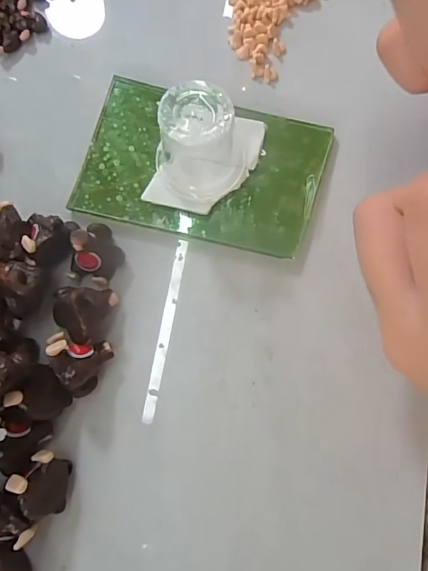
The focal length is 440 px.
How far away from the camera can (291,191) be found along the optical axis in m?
0.188

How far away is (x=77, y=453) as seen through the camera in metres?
0.173

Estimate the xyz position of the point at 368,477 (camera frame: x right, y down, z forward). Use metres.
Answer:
(0.060, 0.074, 0.173)

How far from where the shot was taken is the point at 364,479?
173 millimetres

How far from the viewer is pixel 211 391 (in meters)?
0.179

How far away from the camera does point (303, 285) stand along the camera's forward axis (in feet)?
0.609

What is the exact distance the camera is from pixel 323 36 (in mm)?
209

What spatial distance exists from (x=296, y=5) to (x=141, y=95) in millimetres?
91

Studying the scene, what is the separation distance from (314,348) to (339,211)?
6.0 centimetres

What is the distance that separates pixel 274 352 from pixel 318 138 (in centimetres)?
9.7

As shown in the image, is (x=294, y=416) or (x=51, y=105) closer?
(x=294, y=416)

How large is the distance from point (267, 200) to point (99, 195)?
7.3cm

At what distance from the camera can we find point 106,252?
0.179 meters

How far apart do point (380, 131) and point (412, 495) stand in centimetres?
15.1

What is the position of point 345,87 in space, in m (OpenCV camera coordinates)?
(0.062, -0.093, 0.203)

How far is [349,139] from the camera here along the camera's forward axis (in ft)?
0.644

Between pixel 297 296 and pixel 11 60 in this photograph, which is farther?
pixel 11 60

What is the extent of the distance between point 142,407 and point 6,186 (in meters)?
0.117

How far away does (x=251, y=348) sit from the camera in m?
0.181

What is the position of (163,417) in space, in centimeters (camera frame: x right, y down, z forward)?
(-2.0, 5.3, 17.9)
